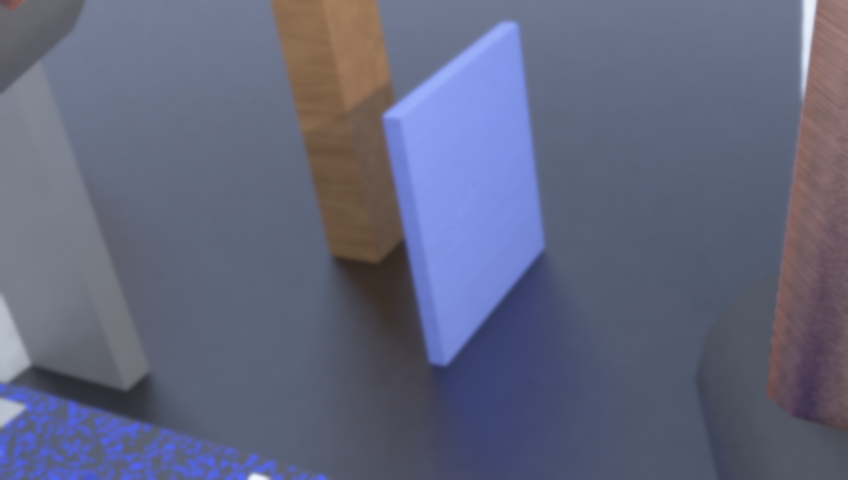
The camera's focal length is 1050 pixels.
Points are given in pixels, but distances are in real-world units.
### What is the distance between the spot at pixel [775, 337] and the spot at pixel [832, 394], measured point to point?
That's roughly 2.5 centimetres.

### Which is the more faraway one, the spot at pixel [341, 142] or the spot at pixel [742, 438]?
The spot at pixel [341, 142], I'd say.

### How far is it from the spot at pixel [742, 438] over to the spot at pixel [341, 142]?
Estimated: 196.4 centimetres.

### Tell me how far into the scene the spot at pixel [845, 430] sits, measured from the camera.
That's 26.6 centimetres.

### closer to camera: the spot at pixel [775, 337] or the spot at pixel [151, 195]?
Should be the spot at pixel [775, 337].

### Let me check the distance from the spot at pixel [845, 430] to the spot at pixel [86, 98].
Estimated: 369.4 centimetres.

### Compute the depth of the spot at pixel [86, 98] in camera coordinates.
The camera is 368.6 centimetres from the spot at pixel [86, 98].

### How far away does the spot at pixel [832, 394] sit from the point where this was shot?
Its depth is about 26.6 centimetres.

